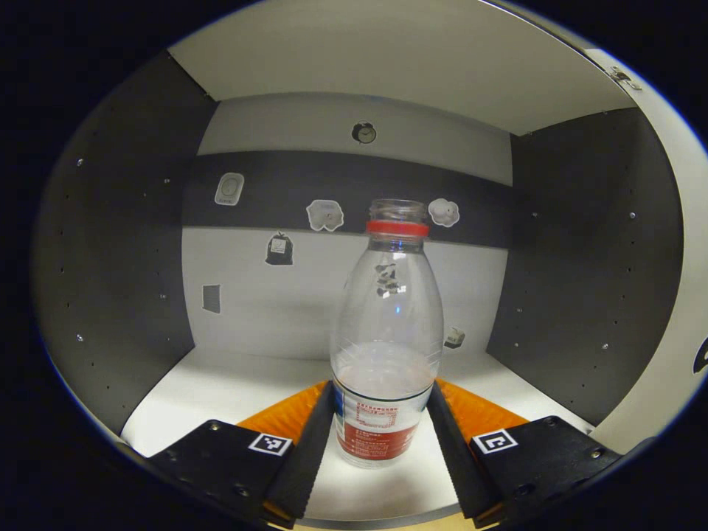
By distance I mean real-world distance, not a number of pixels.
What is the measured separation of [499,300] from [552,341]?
138mm

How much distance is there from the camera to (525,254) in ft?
0.918

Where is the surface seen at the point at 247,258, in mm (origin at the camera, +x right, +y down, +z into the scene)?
(-138, -11, 284)

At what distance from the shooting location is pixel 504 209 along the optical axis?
30.3 cm

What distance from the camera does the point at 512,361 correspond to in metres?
0.279

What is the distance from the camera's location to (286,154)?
0.859 ft

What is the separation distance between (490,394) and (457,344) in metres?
0.127

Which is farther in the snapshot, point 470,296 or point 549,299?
point 470,296

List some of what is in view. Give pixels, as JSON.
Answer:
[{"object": "clear plastic bottle", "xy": [386, 331]}]

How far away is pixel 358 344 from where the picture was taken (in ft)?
0.315

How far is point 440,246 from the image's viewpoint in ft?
1.005

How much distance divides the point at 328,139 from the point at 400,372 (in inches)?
11.78

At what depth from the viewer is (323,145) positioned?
266 millimetres

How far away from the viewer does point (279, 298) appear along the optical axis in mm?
299

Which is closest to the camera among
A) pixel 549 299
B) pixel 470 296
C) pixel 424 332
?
pixel 424 332

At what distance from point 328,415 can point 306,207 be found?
9.82 inches

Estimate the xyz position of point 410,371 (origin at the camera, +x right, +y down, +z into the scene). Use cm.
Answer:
(2.4, 5.3, 9.2)

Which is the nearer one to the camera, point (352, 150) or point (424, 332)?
point (424, 332)
